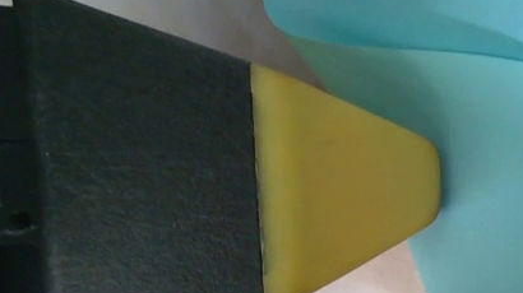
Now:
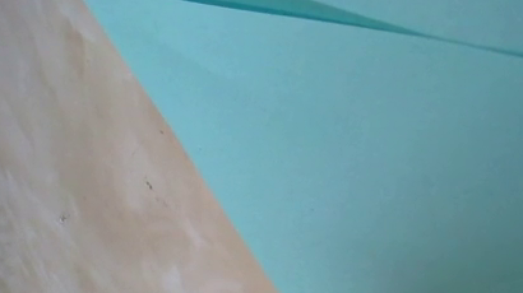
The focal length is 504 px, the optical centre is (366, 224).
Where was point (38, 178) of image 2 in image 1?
hidden
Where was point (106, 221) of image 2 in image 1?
hidden
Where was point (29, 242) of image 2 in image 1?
hidden
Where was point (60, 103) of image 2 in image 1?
hidden
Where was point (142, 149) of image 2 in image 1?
hidden
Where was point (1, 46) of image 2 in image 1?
hidden
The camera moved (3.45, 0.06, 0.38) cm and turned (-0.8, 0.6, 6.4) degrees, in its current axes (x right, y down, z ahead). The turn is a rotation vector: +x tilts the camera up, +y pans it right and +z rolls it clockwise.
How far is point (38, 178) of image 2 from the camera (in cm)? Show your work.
Match in image 1: hidden, so can't triangulate
Estimated depth ≈ 17.5 cm
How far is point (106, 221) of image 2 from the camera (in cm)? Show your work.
Match in image 1: hidden, so can't triangulate
Estimated depth ≈ 14.8 cm
